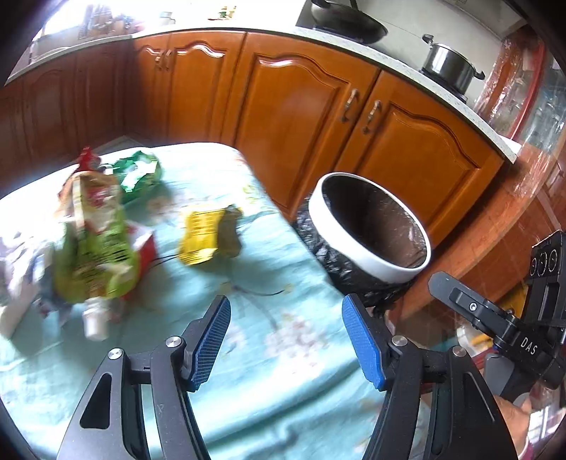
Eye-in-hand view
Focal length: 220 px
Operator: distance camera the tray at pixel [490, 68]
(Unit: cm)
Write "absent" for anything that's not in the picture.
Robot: absent
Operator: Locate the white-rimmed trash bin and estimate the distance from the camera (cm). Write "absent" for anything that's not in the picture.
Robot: [357, 254], 23.6 centimetres
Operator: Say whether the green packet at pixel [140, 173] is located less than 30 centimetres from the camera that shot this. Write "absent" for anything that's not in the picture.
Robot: Yep
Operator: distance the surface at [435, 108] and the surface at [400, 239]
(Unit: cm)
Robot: 41.0 centimetres
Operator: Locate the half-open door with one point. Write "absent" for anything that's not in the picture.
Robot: absent
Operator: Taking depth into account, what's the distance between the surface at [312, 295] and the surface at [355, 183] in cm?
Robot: 24.2 centimetres
